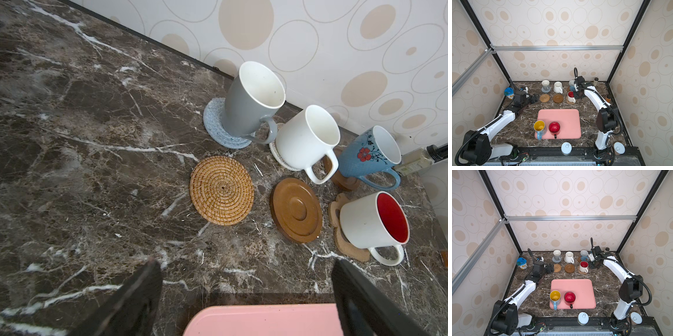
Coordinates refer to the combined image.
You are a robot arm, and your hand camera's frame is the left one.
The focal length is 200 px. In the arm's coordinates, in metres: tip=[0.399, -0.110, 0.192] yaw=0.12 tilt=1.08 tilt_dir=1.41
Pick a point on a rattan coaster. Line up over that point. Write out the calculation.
Rattan coaster: at (221, 189)
Going straight down, the gripper lands at: (175, 283)
Offset right in the image ~ 0.047 m
Offset up in the image ~ 0.117 m
Image right, in the arm's axes = (cos(yaw), sin(yaw)) = (cos(0.12), sin(0.12)) = (0.993, 0.120)
Image up, in the arm's axes = (-sin(yaw), cos(yaw)) = (-0.120, 0.993)
Move = offset right * image right + offset up * image up = 0.047 * (0.993, 0.120) + 0.117 * (-0.120, 0.993) = (0.033, 0.122) m
Target = tip + move = (0.399, -0.110) + (0.033, 0.122) = (0.432, 0.012) m
Length of the move = sqrt(0.033**2 + 0.122**2) = 0.126 m
Lined up to begin with (within 0.02 m)? 0.126 >= 0.02, so no
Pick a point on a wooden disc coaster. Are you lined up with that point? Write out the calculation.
Wooden disc coaster: at (296, 210)
Going straight down, the gripper lands at: (175, 283)
Offset right in the image ~ 0.190 m
Offset up in the image ~ 0.106 m
Image right, in the arm's axes = (cos(yaw), sin(yaw)) = (cos(0.12), sin(0.12)) = (0.993, 0.120)
Image up, in the arm's axes = (-sin(yaw), cos(yaw)) = (-0.120, 0.993)
Move = offset right * image right + offset up * image up = 0.190 * (0.993, 0.120) + 0.106 * (-0.120, 0.993) = (0.176, 0.128) m
Target = tip + move = (0.399, -0.110) + (0.176, 0.128) = (0.575, 0.018) m
Length of the move = sqrt(0.176**2 + 0.128**2) = 0.218 m
Lined up (within 0.02 m)? 0.218 >= 0.02, so no
